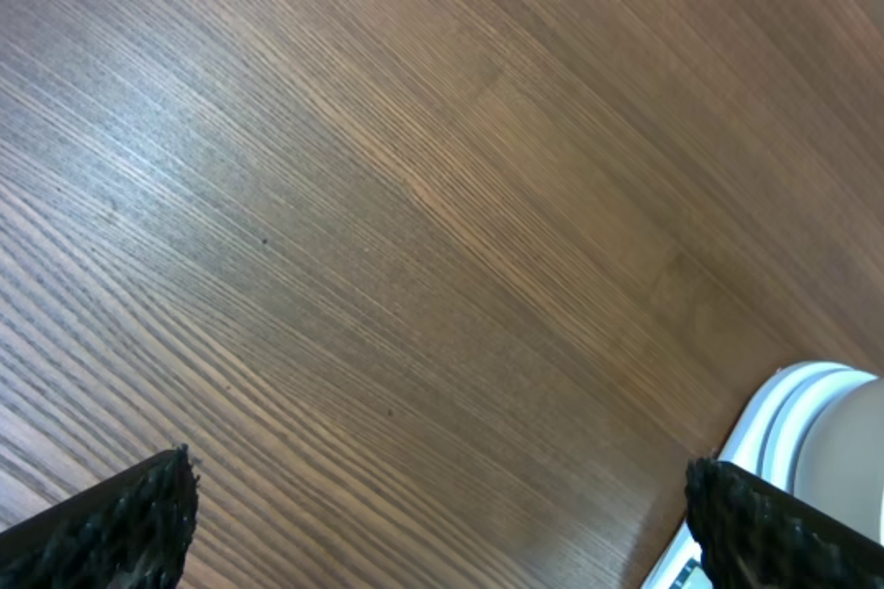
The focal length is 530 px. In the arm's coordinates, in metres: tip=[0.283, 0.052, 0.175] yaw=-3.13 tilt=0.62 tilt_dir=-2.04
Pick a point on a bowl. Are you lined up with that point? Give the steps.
Bowl: pixel (848, 463)
Where the gripper would land, going straight down: (337, 392)
Gap right in the image ≈ 0.264 m
Gap up in the image ≈ -0.038 m
Image right, in the arm's axes = (cos(yaw), sin(yaw)) = (cos(-3.13), sin(-3.13)) = (-1.000, -0.012)
Image up, in the arm's axes = (-sin(yaw), cos(yaw)) = (0.012, -1.000)
Move = gap right × image right + gap up × image up = 0.264 × (-1.000, -0.012) + (-0.038) × (0.012, -1.000) = (-0.264, 0.035) m
New position = tip + move = (0.283, 0.052) + (-0.264, 0.035) = (0.019, 0.087) m
Length of the move = √((-0.264)² + 0.035²) = 0.266 m
Lined up (within 0.02 m)? 0.266 ≥ 0.02, so no
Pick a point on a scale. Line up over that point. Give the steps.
Scale: pixel (807, 385)
Where the gripper would land, going straight down: (337, 392)
Gap right in the image ≈ 0.296 m
Gap up in the image ≈ 0.001 m
Image right, in the arm's axes = (cos(yaw), sin(yaw)) = (cos(-3.13), sin(-3.13)) = (-1.000, -0.012)
Image up, in the arm's axes = (-sin(yaw), cos(yaw)) = (0.012, -1.000)
Move = gap right × image right + gap up × image up = 0.296 × (-1.000, -0.012) + 0.001 × (0.012, -1.000) = (-0.296, -0.005) m
New position = tip + move = (0.283, 0.052) + (-0.296, -0.005) = (-0.013, 0.047) m
Length of the move = √((-0.296)² + (-0.005)²) = 0.296 m
Lined up before moving (within 0.02 m)? 0.296 ≥ 0.02, so no
